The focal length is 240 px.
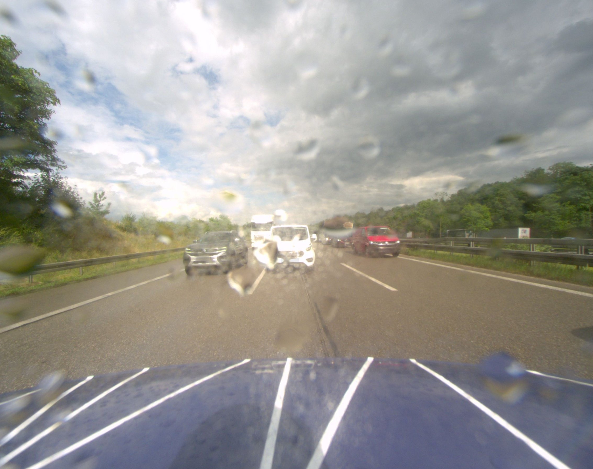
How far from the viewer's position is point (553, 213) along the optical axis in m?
35.4

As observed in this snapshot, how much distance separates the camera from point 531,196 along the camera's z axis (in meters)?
78.4

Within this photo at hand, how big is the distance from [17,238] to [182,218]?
35189 millimetres

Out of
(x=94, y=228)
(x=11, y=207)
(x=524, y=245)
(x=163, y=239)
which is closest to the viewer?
(x=524, y=245)

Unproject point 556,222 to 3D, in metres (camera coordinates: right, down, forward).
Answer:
(37.19, -1.74, 35.29)

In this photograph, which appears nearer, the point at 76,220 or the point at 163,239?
the point at 76,220

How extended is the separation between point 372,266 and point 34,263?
1595 centimetres

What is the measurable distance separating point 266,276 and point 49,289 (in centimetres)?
743

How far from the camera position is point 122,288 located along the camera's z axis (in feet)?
26.3

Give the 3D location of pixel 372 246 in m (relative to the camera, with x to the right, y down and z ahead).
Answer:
(4.43, 0.70, 14.17)

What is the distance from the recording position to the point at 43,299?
6.81m

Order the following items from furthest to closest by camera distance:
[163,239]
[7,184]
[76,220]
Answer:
[163,239], [76,220], [7,184]

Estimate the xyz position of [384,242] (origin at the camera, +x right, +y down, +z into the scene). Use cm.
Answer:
(508, 45, 1407)

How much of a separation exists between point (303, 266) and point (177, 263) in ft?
31.8

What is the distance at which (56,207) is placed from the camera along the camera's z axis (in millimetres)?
15059

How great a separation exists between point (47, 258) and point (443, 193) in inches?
2896

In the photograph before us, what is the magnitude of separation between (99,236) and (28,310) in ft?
51.1

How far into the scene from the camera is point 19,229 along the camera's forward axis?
1156cm

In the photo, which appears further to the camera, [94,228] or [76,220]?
[94,228]

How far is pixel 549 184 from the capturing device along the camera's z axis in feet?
224

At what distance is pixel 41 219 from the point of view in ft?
46.6

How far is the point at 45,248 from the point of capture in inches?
478
